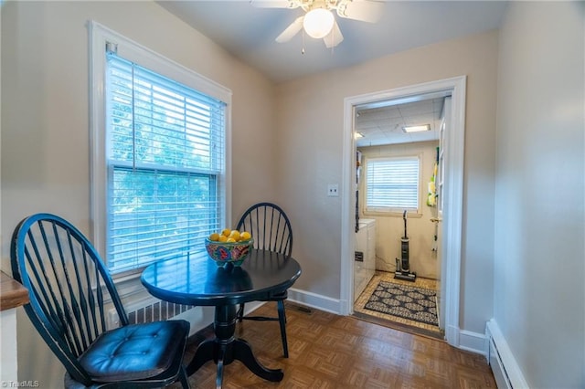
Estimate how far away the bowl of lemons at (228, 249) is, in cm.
136.3
